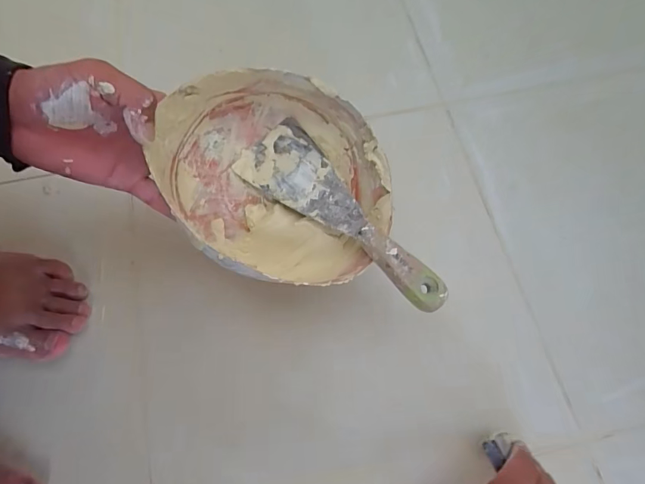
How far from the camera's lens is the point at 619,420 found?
0.382 meters

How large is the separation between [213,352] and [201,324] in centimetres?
3.2

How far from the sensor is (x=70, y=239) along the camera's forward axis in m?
0.432

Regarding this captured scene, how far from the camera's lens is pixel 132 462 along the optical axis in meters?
0.366

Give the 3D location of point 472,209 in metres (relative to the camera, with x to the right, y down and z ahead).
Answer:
(0.177, -0.038, 0.460)

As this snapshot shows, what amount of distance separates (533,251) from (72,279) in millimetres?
511

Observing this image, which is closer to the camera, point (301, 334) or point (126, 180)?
point (126, 180)

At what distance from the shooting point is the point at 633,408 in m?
0.385

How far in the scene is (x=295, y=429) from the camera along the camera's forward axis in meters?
0.384

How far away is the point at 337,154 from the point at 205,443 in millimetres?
306

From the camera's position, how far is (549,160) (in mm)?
473

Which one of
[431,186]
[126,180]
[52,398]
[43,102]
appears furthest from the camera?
[431,186]

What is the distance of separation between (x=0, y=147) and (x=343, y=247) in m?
0.260

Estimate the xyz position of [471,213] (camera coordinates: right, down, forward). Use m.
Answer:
(0.175, -0.034, 0.459)

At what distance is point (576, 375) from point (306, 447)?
288mm

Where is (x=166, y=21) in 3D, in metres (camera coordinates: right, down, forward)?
(-0.475, -0.668, 1.180)

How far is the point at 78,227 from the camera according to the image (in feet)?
1.441

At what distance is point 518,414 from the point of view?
0.392 meters

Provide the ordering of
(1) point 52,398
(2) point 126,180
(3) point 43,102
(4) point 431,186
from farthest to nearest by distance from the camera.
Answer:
(4) point 431,186 → (1) point 52,398 → (2) point 126,180 → (3) point 43,102

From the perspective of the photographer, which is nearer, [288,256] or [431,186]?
[288,256]

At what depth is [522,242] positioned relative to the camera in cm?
45.2

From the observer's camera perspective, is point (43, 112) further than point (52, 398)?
No

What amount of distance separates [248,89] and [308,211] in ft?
0.371
